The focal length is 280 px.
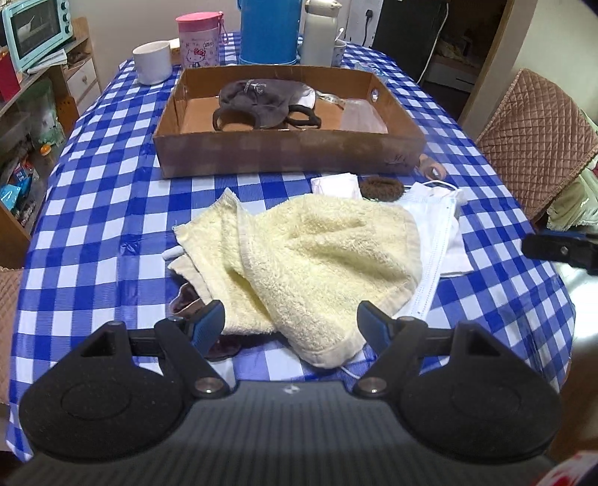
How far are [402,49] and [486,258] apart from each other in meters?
0.973

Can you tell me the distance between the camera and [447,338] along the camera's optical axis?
0.274 feet

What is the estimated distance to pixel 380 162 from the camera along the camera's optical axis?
343 mm

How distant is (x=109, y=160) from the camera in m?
0.332

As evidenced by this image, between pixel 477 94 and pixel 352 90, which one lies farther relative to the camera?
pixel 477 94

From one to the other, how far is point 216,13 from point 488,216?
62.8 cm

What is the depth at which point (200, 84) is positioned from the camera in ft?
1.342

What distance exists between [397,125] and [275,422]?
1.390 ft

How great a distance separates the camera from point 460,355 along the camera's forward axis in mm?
65

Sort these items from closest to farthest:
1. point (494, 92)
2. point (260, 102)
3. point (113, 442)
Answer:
point (113, 442) → point (260, 102) → point (494, 92)

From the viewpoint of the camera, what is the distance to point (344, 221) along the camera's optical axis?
0.244 metres

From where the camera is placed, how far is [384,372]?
0.209ft

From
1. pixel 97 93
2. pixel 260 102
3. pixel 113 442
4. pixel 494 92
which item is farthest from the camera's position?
pixel 494 92

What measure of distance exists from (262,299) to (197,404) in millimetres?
153

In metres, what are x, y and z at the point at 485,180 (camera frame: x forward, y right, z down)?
(0.401, 0.347, -0.102)

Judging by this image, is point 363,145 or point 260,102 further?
point 260,102

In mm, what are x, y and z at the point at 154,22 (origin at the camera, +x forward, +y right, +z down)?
(841, -601, -948)

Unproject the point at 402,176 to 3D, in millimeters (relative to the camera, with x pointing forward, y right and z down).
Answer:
(367, 158, -86)

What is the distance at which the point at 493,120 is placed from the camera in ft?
2.664

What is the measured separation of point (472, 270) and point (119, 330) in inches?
13.47

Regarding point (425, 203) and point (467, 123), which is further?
point (467, 123)

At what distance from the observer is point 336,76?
17.02 inches

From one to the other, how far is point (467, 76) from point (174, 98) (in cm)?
375.3
